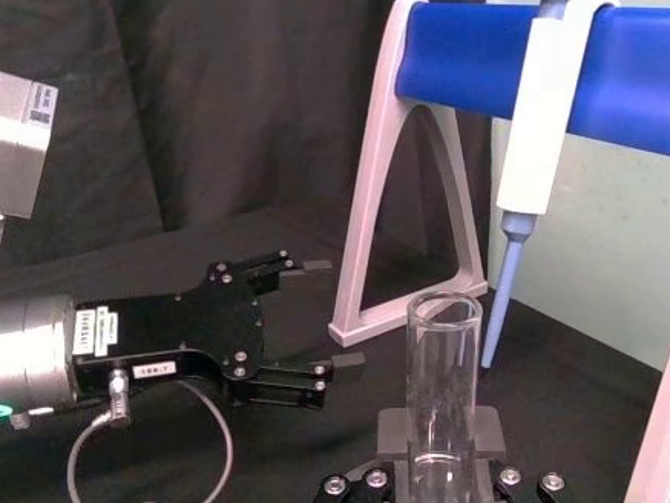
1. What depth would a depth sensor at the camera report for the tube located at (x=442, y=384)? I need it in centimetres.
Approximately 14.0 cm.
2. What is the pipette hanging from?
It is hanging from the blue bar of the stand.
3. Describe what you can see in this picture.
A clear glass tube is held upright in the gripper at the bottom, with another black robot gripper to the left and a white and blue pipette hanging from a stand on the right, all against a dark backdrop.
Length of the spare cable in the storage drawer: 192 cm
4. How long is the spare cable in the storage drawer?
192 cm
